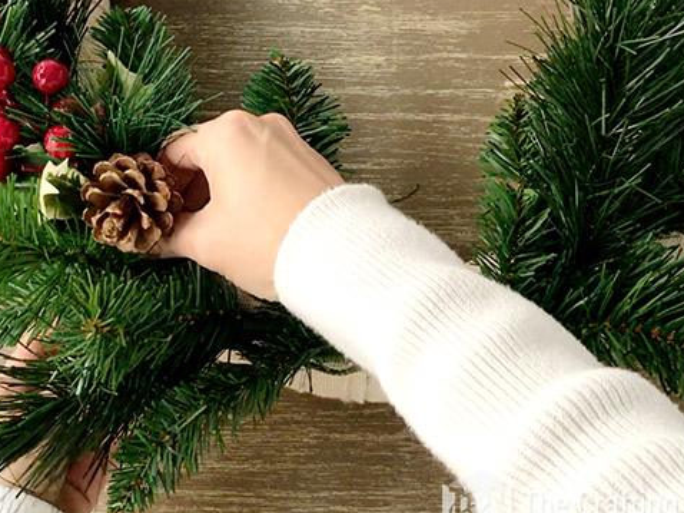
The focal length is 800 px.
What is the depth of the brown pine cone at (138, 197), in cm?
48.7
